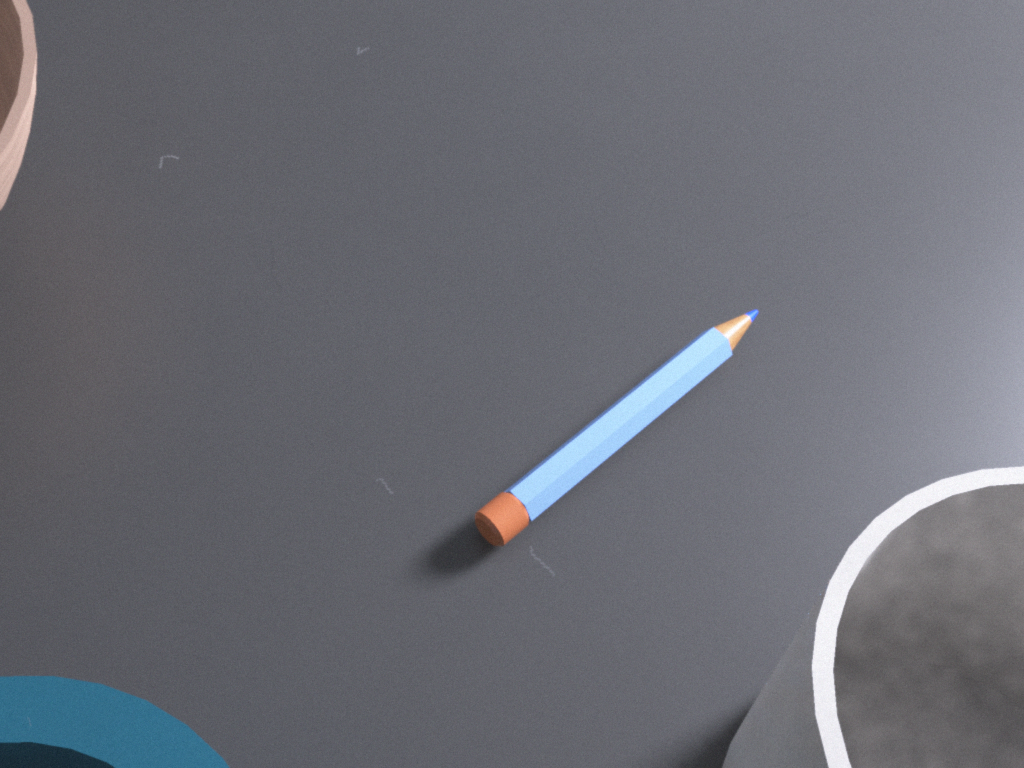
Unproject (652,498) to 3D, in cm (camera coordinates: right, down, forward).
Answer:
(3.4, 2.7, 26.7)

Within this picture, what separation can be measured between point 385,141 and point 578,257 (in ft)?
0.235

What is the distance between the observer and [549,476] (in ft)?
0.851

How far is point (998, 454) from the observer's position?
0.908 ft

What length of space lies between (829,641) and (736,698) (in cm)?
8.3

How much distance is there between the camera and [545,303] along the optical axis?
30.0 cm

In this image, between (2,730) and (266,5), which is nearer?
(2,730)

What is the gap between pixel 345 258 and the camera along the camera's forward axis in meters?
0.308

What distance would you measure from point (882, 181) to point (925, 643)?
0.493 feet

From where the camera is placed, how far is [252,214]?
31.6 centimetres

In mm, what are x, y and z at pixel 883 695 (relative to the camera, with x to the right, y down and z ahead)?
(79, 66, 237)

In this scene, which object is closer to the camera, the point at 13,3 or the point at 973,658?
the point at 973,658

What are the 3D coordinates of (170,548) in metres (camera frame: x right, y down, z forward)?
(-0.078, 0.038, 0.257)

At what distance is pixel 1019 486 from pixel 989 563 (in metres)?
0.028

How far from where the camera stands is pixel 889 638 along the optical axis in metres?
0.232

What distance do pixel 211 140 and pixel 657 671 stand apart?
0.202 meters

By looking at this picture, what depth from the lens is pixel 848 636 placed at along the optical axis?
0.225 metres

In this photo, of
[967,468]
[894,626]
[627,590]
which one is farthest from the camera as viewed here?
[967,468]

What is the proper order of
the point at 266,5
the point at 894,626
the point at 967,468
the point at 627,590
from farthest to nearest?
the point at 266,5 > the point at 967,468 > the point at 627,590 > the point at 894,626

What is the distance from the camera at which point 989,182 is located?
330mm

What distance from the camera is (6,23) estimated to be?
29.2 centimetres

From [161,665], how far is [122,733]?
5.7 cm
